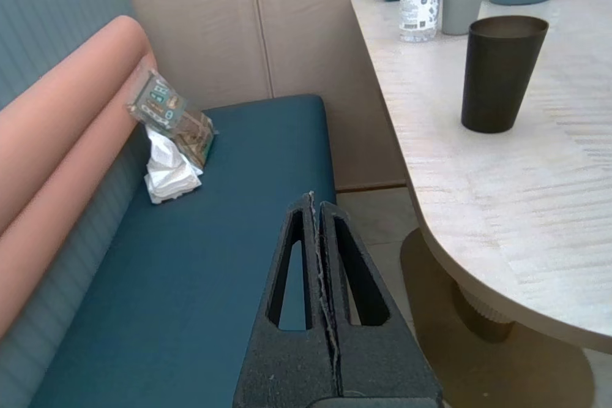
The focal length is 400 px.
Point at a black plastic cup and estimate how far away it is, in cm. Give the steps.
Pixel: (508, 35)
Opposite edges: (466, 60), (528, 82)
Span in pixels = sqrt((528 - 466)^2 + (82 - 60)^2) = 66 px
Physical span ≈ 7.2 cm
Depth = focal length * physical span / span in pixels = 400 * 7.2 / 66 = 43.6 cm
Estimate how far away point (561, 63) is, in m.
0.606
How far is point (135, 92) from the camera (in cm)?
98.6
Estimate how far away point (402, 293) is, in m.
1.236
